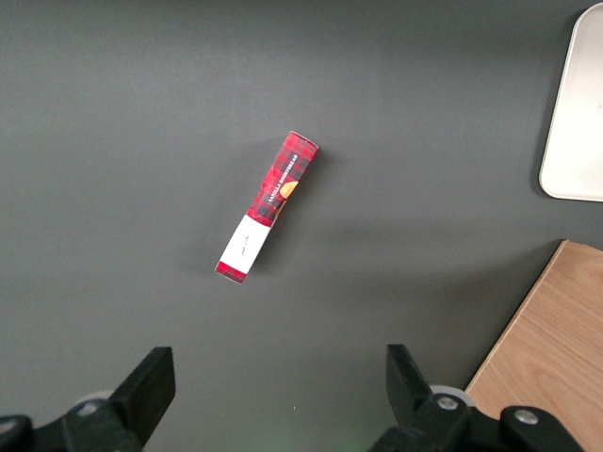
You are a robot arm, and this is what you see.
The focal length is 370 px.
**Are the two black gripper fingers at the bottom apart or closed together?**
Apart

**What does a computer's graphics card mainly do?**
It processes and produces the images shown on the screen.

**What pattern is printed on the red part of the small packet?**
Tartan (plaid)

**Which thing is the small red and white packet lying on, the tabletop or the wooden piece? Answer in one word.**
Tabletop

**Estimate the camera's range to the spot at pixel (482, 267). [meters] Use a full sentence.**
The distance between the lens and the spot at pixel (482, 267) is 0.581 m.

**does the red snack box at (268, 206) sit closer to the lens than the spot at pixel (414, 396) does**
no

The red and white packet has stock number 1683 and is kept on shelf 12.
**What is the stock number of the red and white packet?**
1683

